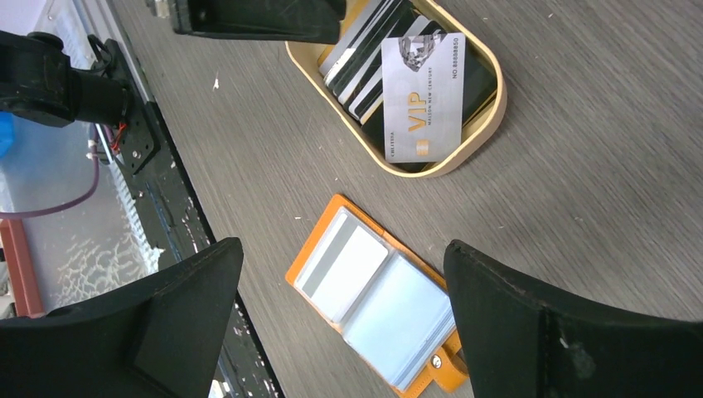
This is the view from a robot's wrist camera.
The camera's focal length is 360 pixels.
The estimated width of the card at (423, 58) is 5.4 centimeters.
